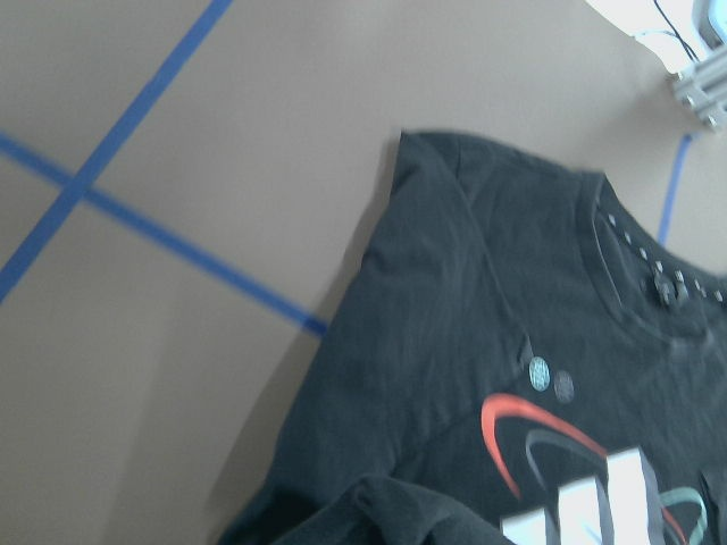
The camera sees pixel 401,321 at a depth of 33.7 centimetres.
Depth-wise, of pixel 670,135 and pixel 145,136, the nearer is pixel 145,136.
Seen from the camera, pixel 280,120 lies at a depth of 34.3 centimetres.
Seen from the camera, pixel 442,418 lies at a depth of 34.1 centimetres.
The direct distance between pixel 280,120 and pixel 482,403 works out to 23.0 centimetres.
As far as I can tell, pixel 482,403 is 35.6 centimetres from the camera.
